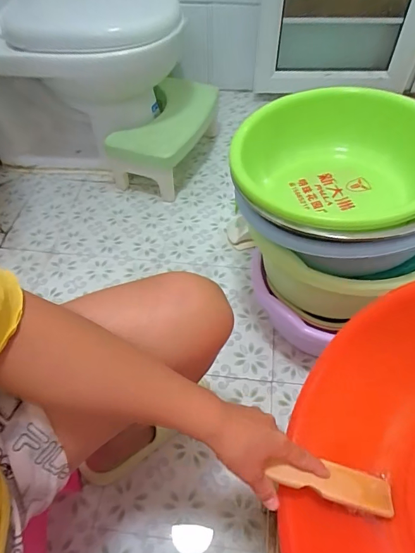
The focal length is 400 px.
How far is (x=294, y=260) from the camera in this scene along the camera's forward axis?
0.633 metres

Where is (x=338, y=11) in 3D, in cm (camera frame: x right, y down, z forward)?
(40.0, -81.2, 122.1)

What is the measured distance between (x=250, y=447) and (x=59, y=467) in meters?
0.201

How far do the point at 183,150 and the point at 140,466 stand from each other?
795 mm

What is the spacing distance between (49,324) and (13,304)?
0.037 meters

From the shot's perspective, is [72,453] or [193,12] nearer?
[72,453]

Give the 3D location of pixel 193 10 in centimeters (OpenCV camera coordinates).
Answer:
(-4.8, -93.4, 140.1)

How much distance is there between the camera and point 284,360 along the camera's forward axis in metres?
0.870

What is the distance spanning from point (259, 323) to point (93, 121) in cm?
83.6

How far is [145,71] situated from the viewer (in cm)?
107.2

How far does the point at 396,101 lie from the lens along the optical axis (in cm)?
65.7

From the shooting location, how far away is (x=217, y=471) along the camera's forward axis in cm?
74.6

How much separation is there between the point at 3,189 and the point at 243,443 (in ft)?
4.120

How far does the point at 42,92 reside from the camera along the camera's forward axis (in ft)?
3.882

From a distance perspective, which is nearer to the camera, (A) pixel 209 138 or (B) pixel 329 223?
(B) pixel 329 223

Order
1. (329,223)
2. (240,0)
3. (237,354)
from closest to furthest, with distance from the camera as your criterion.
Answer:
(329,223), (237,354), (240,0)

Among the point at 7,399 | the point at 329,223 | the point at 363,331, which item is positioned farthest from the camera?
the point at 329,223

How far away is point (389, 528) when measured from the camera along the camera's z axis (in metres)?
0.469

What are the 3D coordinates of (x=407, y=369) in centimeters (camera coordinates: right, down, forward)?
(23.3, 10.8, 46.6)

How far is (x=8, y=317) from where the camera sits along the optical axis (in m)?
0.306

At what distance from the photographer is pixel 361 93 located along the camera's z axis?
695 millimetres

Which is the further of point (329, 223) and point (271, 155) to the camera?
point (271, 155)

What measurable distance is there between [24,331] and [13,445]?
0.439 ft
